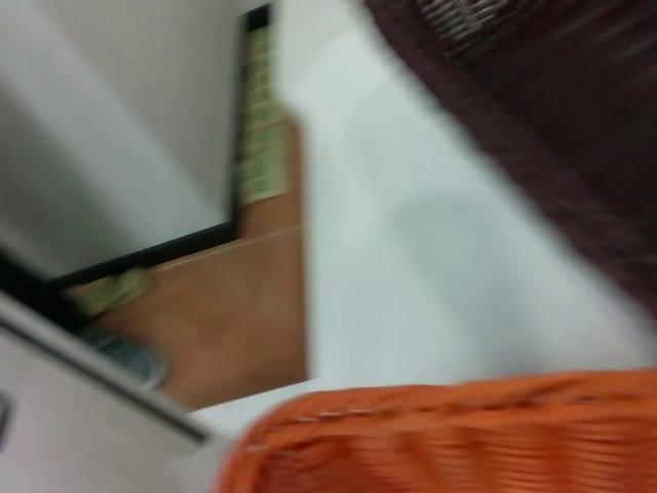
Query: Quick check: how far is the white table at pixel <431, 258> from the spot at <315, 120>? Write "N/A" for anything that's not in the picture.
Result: The white table at pixel <431, 258> and the spot at <315, 120> sit about 5.8 inches from each other.
